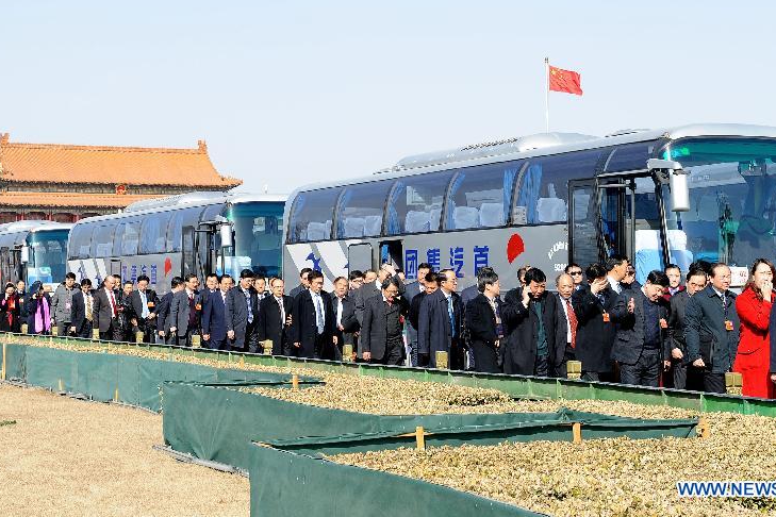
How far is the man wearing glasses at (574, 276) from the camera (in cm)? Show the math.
Endpoints: (569, 264), (580, 286)
Actual size ≈ 27.2 cm
Apparent size = sqrt((580 - 569)^2 + (286 - 264)^2) = 25 px
Focal length ≈ 1370 px
Distance = focal length * actual size / apparent size = 1370 * 27.2 / 25 = 1490.6 cm
